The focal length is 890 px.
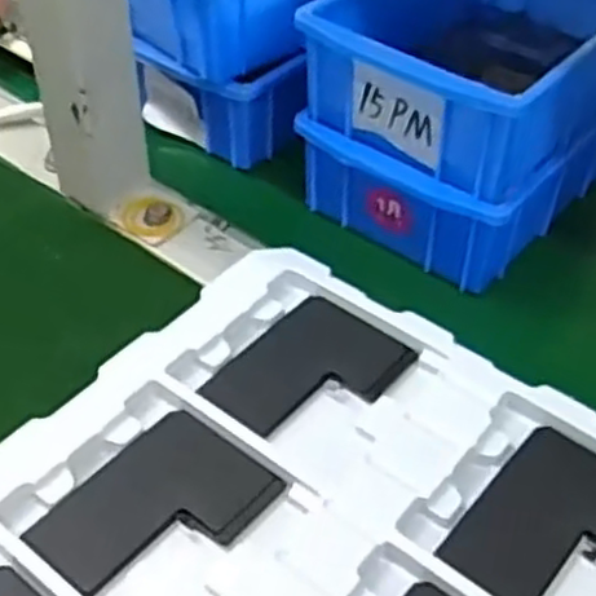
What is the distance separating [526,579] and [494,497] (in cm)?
3.9

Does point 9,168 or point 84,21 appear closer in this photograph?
point 84,21

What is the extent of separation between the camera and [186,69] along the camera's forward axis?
1.703 feet

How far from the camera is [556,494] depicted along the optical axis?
1.258ft

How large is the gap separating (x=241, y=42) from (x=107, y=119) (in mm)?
87

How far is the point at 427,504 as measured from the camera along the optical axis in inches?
14.63

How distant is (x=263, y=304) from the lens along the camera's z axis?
458 mm

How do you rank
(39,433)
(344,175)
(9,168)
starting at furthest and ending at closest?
(9,168)
(344,175)
(39,433)

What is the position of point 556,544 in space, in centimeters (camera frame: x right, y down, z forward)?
(10.5, 10.1, 36.6)

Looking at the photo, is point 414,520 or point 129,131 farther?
point 129,131

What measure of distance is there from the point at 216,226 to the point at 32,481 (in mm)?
208

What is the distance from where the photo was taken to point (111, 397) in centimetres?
40.6

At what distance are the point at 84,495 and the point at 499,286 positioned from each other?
36.6 cm

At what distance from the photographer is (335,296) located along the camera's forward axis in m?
0.466

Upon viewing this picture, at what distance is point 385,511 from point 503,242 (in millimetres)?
171

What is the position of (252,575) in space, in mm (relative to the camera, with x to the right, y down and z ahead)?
(-18, 108, 345)

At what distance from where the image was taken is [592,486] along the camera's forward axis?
38.8 centimetres

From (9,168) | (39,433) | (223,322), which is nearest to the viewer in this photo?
(39,433)

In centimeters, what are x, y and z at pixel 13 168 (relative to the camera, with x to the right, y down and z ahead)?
(-18.1, -8.2, 56.0)

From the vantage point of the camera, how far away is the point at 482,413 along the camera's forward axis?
404mm

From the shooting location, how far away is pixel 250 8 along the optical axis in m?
0.493

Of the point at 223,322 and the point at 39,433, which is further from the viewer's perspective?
the point at 223,322

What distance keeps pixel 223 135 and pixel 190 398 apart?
208 millimetres
